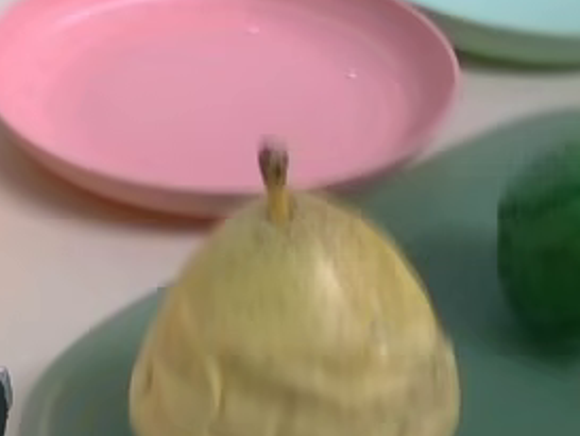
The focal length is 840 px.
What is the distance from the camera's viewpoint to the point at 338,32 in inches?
15.74

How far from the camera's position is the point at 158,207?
28.2 centimetres

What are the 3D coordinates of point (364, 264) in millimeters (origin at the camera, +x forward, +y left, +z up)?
(160, -14, -9)

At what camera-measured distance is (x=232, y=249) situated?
0.159 metres

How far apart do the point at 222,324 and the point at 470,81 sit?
0.873 ft

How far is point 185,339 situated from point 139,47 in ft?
0.815

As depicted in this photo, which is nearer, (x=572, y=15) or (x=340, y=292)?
(x=340, y=292)

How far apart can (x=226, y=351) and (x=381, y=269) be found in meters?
0.034

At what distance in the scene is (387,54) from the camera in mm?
385

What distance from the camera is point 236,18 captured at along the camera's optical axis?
0.407 metres

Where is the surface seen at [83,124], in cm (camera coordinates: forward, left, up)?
(32.8, 8.0, 3.6)

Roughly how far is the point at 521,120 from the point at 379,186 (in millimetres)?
85

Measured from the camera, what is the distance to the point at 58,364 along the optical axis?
0.762ft

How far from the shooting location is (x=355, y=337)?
154 millimetres

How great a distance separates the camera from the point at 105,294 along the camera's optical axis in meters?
0.259

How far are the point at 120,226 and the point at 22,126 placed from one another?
2.23 inches

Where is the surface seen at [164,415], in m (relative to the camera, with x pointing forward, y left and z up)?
(0.161, 0.025, -0.039)

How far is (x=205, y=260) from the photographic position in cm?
16.3

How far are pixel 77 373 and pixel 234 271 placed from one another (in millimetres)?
95
